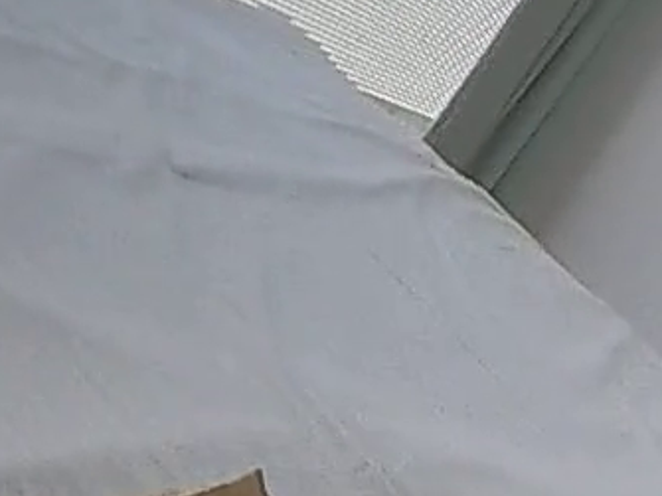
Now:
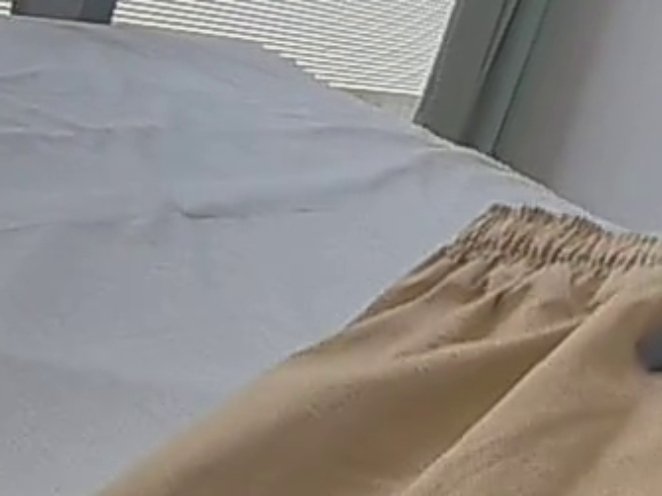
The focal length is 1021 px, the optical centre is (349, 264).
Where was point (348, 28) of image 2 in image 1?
[383, 38]
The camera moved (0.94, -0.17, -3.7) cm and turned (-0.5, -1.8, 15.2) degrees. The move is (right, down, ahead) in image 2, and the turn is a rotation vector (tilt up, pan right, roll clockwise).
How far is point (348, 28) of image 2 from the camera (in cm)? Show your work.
Same point in image 1: (383, 38)
Lens distortion: small
With the camera's turn undone = (383, 38) rotated by (0.5, 1.8, -15.2) degrees = (353, 23)
Shift in x = 353 − 348 = 5 px, too small to triangulate
Estimated depth ≈ 202.5 cm
